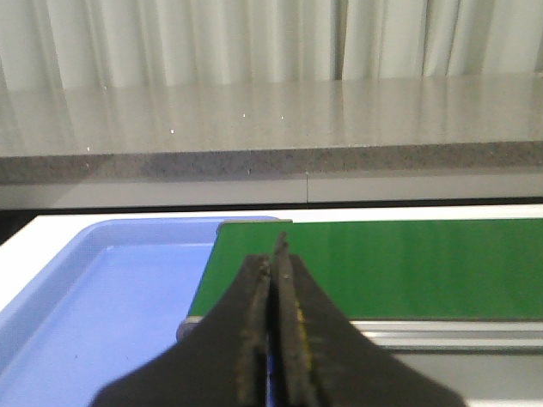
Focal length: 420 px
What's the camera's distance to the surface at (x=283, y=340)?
About 8.3cm.
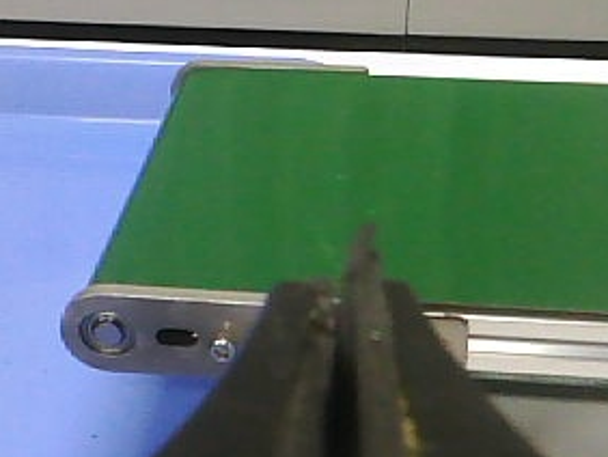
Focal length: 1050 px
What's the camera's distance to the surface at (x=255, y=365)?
About 9.9cm.
